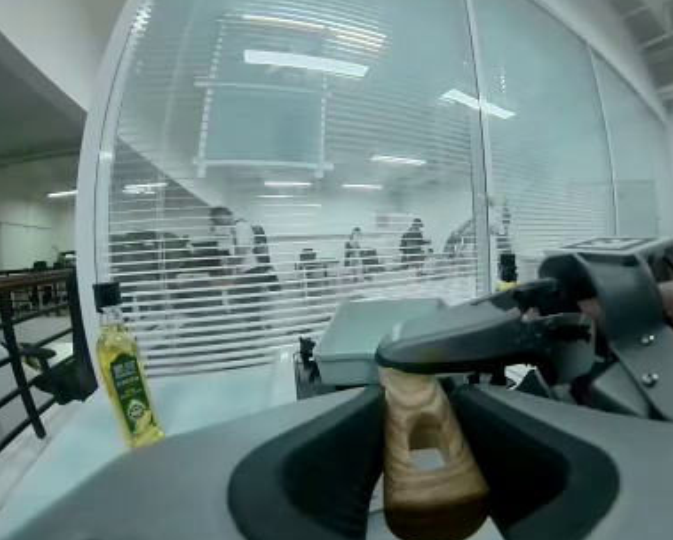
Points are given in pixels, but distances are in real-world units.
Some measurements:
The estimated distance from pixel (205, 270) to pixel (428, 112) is 75.2 centimeters.
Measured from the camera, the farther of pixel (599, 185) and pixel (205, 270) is pixel (599, 185).
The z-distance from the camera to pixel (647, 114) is 103.2 centimeters.
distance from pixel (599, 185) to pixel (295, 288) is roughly 150.5 centimeters
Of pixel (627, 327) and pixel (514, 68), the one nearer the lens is pixel (627, 327).
